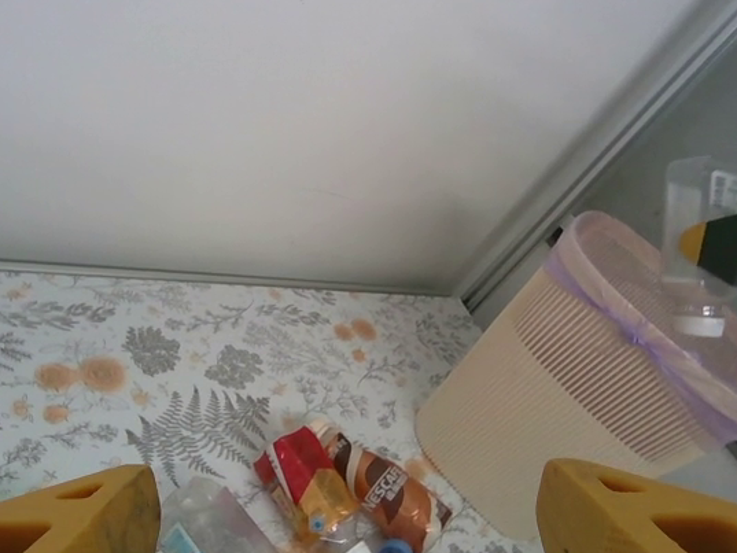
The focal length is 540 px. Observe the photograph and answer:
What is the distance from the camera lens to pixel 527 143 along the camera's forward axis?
83.3 centimetres

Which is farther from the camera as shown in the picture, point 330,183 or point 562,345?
point 330,183

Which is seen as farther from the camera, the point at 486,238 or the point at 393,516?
the point at 486,238

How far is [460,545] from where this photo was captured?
1.891ft

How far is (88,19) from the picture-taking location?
444mm

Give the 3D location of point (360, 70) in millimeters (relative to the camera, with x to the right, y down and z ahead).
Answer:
(-10, -228, 603)

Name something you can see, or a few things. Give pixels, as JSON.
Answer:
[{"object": "clear bottle", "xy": [681, 202]}]

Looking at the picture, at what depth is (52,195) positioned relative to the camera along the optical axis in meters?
0.543

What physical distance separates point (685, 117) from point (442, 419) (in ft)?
1.886

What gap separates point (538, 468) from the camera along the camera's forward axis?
0.567m

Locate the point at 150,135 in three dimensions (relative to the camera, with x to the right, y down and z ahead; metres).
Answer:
(-0.225, -0.146, 0.546)

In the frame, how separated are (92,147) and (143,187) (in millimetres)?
72

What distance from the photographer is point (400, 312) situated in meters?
0.838

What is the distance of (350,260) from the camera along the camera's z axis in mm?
851

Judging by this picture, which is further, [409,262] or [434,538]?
[409,262]

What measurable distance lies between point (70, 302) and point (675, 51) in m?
0.850

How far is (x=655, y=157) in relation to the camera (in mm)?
842

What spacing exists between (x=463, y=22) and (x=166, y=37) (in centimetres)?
32.6
